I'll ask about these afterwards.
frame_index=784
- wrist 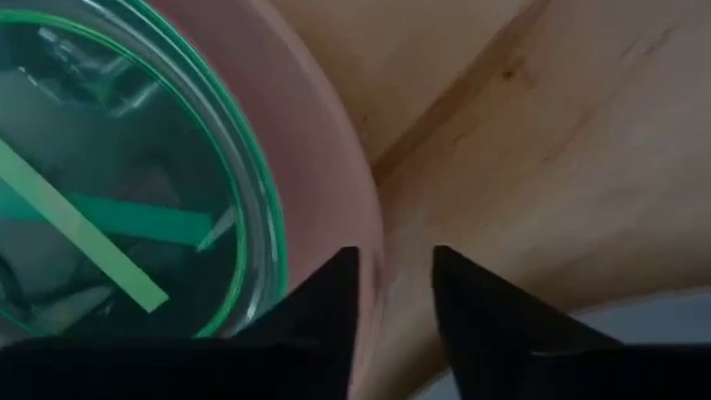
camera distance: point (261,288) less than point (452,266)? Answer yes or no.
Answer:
No
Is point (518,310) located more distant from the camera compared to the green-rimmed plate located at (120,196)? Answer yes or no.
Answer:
No
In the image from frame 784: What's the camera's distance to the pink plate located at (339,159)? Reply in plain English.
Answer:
The camera is separated from the pink plate located at (339,159) by 115 millimeters.
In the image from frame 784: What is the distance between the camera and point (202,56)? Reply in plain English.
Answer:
The camera is separated from point (202,56) by 111 millimeters.
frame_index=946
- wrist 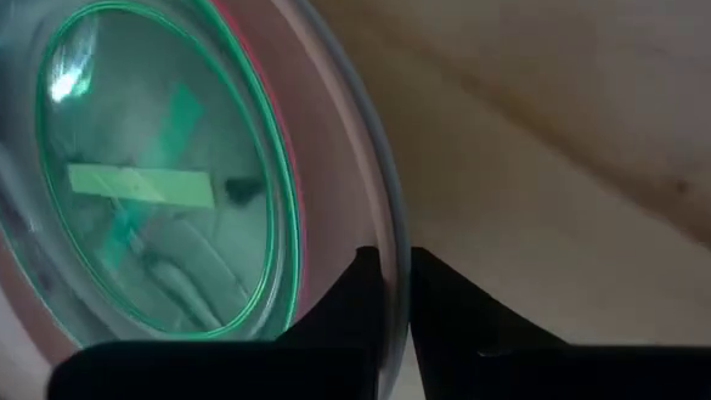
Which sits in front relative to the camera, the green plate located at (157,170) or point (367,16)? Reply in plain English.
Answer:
Comparing the green plate located at (157,170) and point (367,16), the smaller distance from the camera belongs to point (367,16).
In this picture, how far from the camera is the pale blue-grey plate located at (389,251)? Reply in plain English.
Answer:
Relative to the camera, the pale blue-grey plate located at (389,251) sits at a depth of 99 millimeters.
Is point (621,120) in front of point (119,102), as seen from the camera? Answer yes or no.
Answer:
Yes
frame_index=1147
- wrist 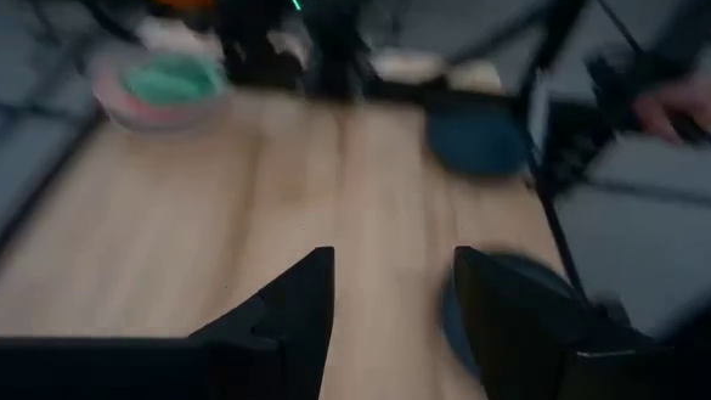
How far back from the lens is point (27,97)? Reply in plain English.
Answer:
From the viewpoint of this photo, point (27,97) is 1941 millimeters away.
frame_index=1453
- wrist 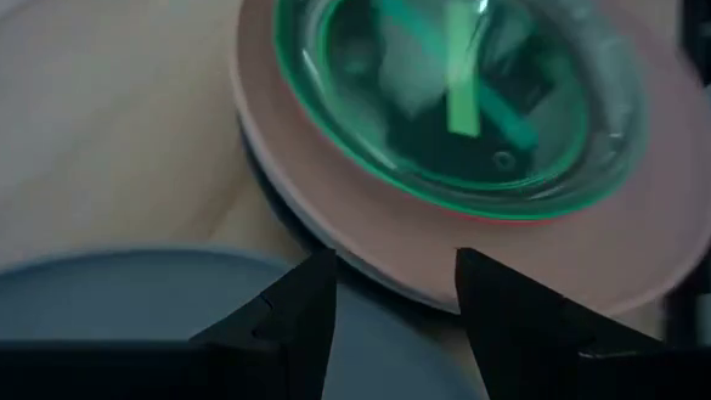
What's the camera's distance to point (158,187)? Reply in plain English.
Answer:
From the viewpoint of this photo, point (158,187) is 162 millimeters away.
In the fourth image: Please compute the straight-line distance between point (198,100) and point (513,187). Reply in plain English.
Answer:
Point (513,187) lies at a distance from point (198,100) of about 142 millimeters.
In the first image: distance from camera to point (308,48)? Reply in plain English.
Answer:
The estimated depth of point (308,48) from the camera is 107 millimeters.
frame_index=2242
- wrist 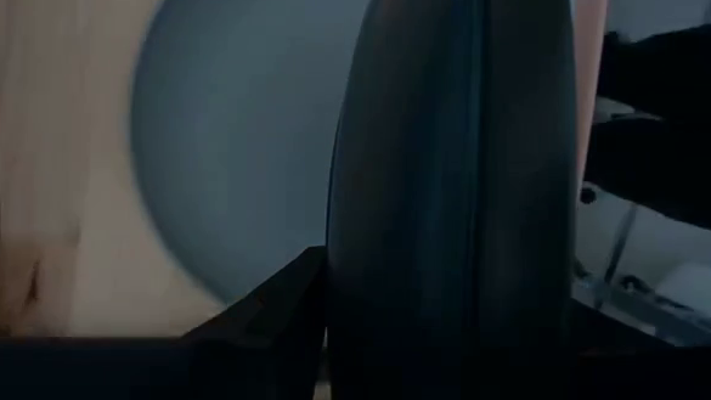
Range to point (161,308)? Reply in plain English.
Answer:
The depth of point (161,308) is 243 millimeters.
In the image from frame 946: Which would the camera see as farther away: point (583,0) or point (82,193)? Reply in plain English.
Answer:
As for point (583,0) and point (82,193), the farther away is point (82,193).
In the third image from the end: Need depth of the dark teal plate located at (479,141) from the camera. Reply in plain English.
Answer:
The depth at the dark teal plate located at (479,141) is 702 millimeters.
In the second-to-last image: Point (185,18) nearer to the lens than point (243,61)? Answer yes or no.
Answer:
No
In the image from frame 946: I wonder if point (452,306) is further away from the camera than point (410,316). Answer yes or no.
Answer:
No
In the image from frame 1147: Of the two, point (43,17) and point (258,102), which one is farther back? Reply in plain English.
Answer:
Of point (43,17) and point (258,102), the one farther from the camera is point (43,17).
